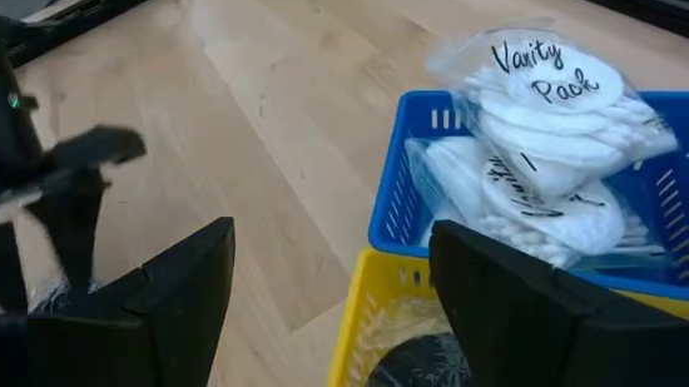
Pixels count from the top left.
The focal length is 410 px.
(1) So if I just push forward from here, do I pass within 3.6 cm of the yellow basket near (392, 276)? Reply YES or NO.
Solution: NO.
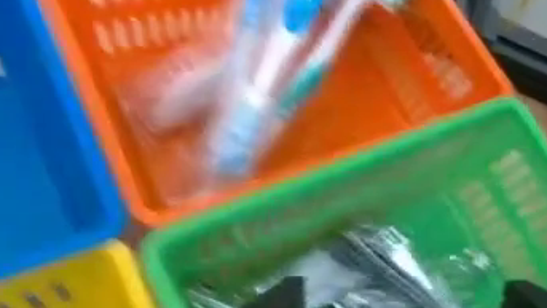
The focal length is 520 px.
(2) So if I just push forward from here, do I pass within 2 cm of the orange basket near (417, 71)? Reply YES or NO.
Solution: NO.
